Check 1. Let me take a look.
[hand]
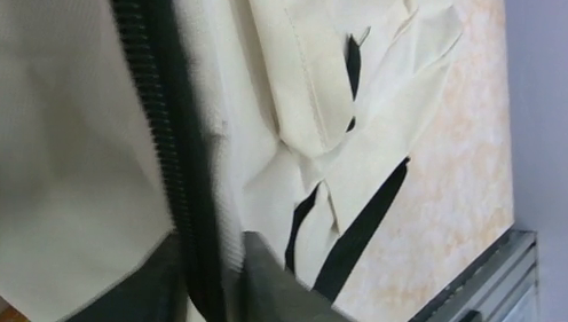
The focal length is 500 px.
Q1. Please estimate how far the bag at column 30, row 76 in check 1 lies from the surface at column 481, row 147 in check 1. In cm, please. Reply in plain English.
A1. I get 51.4 centimeters.

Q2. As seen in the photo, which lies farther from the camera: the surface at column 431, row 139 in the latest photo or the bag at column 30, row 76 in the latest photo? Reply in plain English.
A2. The surface at column 431, row 139 in the latest photo.

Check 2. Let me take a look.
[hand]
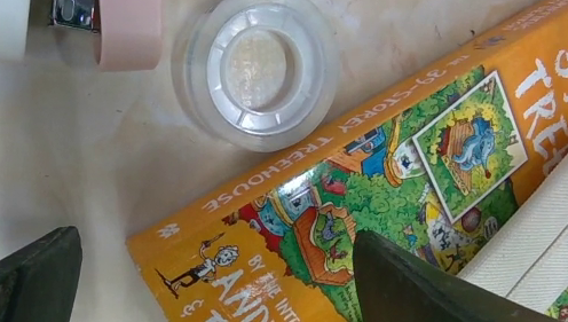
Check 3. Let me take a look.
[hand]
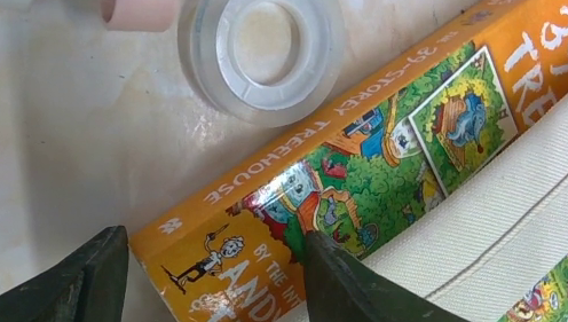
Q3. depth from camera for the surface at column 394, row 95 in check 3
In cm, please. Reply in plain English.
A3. The camera is 16.1 centimeters from the surface at column 394, row 95 in check 3.

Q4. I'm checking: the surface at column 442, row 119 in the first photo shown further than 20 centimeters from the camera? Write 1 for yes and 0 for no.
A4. 1

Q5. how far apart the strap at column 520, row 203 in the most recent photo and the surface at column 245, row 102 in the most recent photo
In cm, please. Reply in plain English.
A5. I get 9.6 centimeters.

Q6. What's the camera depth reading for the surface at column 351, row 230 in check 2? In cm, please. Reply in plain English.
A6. Looks like 16.3 centimeters.

